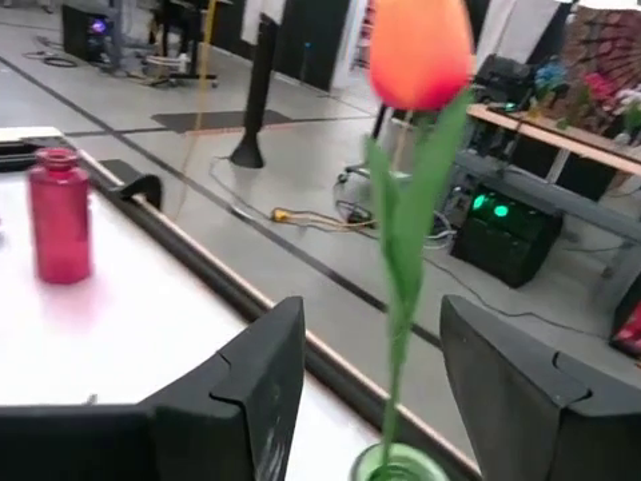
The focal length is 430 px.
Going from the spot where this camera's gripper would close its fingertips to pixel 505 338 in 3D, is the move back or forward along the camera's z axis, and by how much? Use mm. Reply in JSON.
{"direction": "back", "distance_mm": 31}

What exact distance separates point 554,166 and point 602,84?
0.683 m

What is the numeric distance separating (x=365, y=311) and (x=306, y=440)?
1676 mm

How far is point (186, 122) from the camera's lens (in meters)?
3.710

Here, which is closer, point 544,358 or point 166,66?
point 544,358

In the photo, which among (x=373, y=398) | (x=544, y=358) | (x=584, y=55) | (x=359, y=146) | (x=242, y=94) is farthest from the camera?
(x=242, y=94)

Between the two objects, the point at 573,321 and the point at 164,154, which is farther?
the point at 164,154

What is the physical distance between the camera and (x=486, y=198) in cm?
259.7

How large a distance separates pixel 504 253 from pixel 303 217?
4.045 ft

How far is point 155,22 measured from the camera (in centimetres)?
469.0

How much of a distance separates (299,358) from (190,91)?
4.956 m

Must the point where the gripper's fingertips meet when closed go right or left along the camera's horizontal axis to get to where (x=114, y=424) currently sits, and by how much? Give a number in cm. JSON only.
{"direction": "left", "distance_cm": 3.0}

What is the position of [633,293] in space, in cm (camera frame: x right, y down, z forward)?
(173.4, 29.2, 231.8)

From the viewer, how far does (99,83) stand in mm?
4101

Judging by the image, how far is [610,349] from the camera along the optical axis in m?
2.175

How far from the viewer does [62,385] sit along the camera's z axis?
1.137 ft

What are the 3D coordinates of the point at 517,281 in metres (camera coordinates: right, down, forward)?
(1.170, 0.242, 2.524)

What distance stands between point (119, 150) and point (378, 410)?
2981mm

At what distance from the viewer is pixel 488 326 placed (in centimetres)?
8.4

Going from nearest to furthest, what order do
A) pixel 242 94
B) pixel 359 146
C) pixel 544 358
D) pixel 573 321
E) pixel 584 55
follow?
1. pixel 544 358
2. pixel 573 321
3. pixel 584 55
4. pixel 359 146
5. pixel 242 94

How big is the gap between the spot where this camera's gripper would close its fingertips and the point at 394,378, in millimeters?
84

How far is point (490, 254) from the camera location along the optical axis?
2.619 m

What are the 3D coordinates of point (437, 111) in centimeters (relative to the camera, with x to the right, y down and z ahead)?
(4.0, -4.4, 14.5)

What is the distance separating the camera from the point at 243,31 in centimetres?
577.5

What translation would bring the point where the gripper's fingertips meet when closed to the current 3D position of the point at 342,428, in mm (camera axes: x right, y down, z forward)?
(5, 143, 262)

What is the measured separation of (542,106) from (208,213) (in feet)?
7.201
